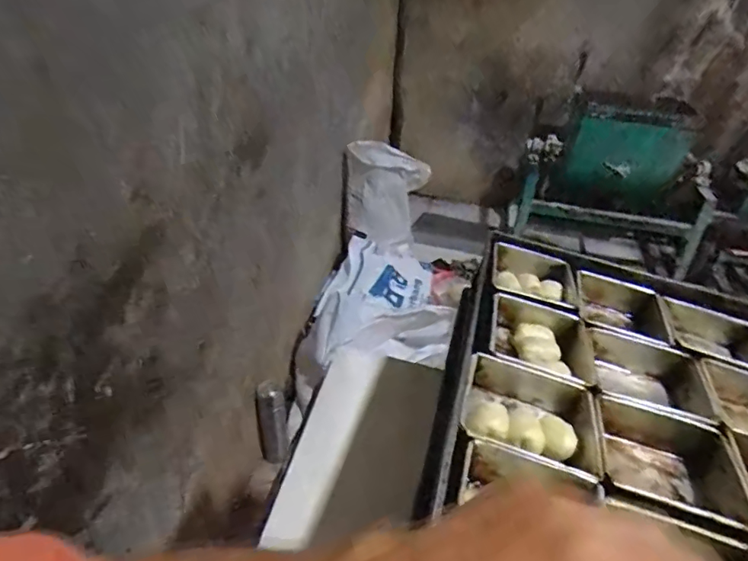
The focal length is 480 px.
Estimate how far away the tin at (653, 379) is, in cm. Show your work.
Opposite edges: (590, 329), (716, 418)
Real size ~ 15.7 cm
Size in the image = sqrt((716 - 590)**2 + (418 - 329)**2) = 154 px
Depth = focal length * real size / size in the image = 480 * 15.7 / 154 = 48.9 cm
